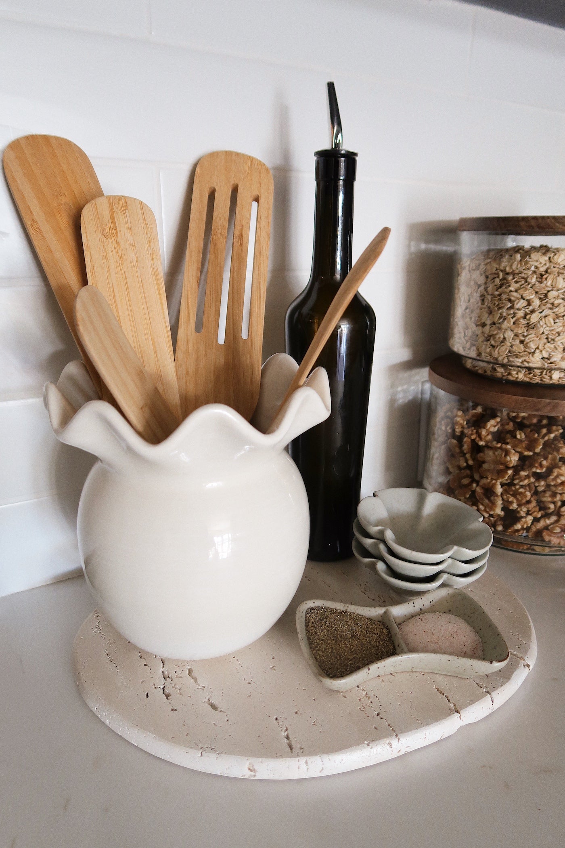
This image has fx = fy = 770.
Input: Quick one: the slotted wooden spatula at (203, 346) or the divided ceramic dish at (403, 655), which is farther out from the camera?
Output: slotted wooden spatula
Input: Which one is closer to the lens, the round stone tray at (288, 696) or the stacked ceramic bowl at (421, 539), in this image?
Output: round stone tray
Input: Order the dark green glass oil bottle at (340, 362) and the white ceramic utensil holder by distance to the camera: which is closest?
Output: white ceramic utensil holder
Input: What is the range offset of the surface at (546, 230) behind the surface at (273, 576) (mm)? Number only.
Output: 110
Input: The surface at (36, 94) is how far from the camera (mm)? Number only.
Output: 454
